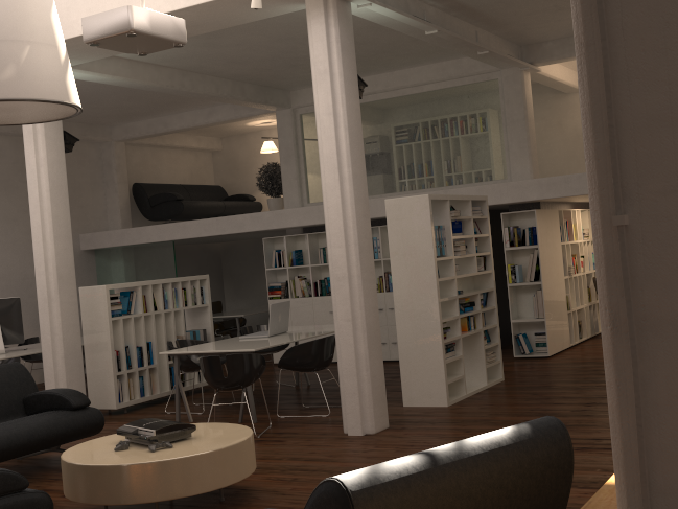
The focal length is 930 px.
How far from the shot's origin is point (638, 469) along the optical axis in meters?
2.64

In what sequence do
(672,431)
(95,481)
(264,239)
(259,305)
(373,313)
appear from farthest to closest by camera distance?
(259,305), (264,239), (373,313), (95,481), (672,431)

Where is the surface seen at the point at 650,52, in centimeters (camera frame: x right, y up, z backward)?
(87, 57, -257)

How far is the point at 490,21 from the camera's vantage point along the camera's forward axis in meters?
13.8

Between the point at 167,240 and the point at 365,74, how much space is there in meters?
5.28

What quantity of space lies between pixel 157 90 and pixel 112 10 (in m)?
7.76

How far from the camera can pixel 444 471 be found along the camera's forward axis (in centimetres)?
405

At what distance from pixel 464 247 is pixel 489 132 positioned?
14.6 feet

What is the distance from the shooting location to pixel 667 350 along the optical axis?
2.58 meters

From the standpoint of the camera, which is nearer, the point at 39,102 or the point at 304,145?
the point at 39,102

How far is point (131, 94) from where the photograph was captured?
17.2m

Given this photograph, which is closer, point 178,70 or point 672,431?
point 672,431

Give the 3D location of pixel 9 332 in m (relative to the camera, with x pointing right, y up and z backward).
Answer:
(-5.29, -1.26, -15.08)

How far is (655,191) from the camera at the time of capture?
2581 mm

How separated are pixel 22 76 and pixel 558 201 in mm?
10313

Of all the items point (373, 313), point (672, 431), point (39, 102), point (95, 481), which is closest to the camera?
point (672, 431)

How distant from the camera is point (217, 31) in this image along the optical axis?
13.1m

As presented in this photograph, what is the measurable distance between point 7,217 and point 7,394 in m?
8.72

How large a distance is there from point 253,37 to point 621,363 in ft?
38.3

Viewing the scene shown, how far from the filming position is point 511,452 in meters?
4.31

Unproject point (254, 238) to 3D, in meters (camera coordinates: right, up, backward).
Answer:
(-2.12, 0.40, -23.32)

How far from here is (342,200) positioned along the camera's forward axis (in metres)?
10.4

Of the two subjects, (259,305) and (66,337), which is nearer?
(66,337)
